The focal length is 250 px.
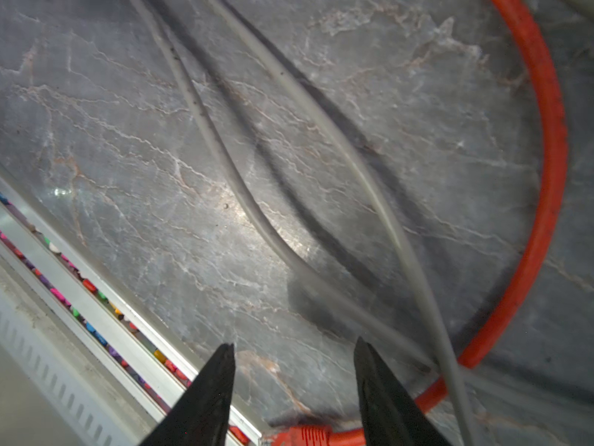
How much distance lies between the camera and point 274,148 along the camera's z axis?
12.0 centimetres

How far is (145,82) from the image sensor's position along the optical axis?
13.8cm

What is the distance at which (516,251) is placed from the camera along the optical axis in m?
0.098

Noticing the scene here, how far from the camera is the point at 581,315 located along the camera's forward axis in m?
0.095

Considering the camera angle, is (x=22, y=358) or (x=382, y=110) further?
(x=22, y=358)

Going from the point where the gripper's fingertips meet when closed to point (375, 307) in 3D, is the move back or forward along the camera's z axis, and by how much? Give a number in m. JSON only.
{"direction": "forward", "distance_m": 0.022}

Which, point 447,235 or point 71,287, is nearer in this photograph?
point 447,235

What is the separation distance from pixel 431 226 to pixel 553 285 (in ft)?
0.151

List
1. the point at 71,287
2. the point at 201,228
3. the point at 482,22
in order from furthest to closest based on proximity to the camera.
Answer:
the point at 71,287 → the point at 201,228 → the point at 482,22

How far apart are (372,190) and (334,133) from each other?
0.093 feet

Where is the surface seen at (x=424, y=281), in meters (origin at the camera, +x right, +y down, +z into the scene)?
(0.052, 0.022, 0.104)

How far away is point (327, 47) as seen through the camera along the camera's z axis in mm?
106

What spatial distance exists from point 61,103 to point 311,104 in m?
0.171

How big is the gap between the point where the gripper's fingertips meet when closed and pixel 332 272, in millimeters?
40

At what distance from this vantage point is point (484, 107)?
0.307 feet

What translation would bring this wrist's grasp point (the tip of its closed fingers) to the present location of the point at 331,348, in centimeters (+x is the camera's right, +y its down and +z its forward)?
(1.9, 1.1, 3.2)

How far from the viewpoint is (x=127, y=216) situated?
157 millimetres

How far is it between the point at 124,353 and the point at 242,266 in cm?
11.9

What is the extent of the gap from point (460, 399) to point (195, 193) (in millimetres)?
148

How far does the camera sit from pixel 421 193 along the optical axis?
10.4cm

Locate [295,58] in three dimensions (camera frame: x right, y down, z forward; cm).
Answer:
(-0.1, -7.0, 11.1)

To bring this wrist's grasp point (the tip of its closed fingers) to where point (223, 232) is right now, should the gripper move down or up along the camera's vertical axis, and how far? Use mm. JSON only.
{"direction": "up", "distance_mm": 43}

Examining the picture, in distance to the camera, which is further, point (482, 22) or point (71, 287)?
point (71, 287)

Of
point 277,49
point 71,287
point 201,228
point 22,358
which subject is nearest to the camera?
point 277,49

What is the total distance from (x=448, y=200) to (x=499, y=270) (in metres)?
0.032

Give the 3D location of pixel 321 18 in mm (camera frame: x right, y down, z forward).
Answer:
(10, -83, 105)

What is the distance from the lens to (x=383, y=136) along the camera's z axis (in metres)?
0.105
